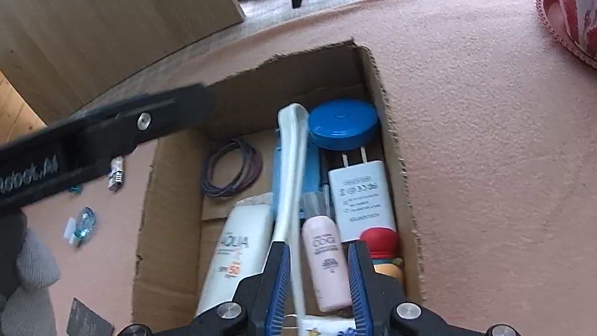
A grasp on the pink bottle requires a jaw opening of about 2 cm.
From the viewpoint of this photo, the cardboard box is 18 cm away.
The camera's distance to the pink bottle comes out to 17 cm.
